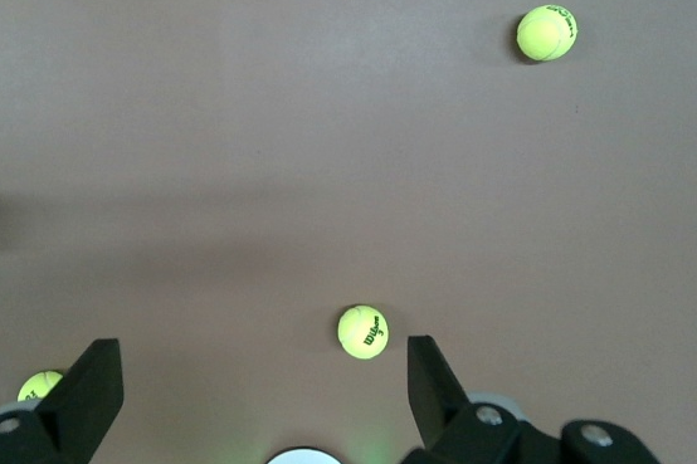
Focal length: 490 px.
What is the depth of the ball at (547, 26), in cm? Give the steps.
Physical size ≈ 6.4 cm
Edge pixels: (547, 5), (547, 59)
Size in pixels = 59 - 5 = 54 px
Depth = focal length * physical size / size in pixels = 490 * 6.4 / 54 = 58.1 cm
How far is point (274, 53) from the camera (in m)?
0.65
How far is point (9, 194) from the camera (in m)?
0.69
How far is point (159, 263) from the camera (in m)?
0.69
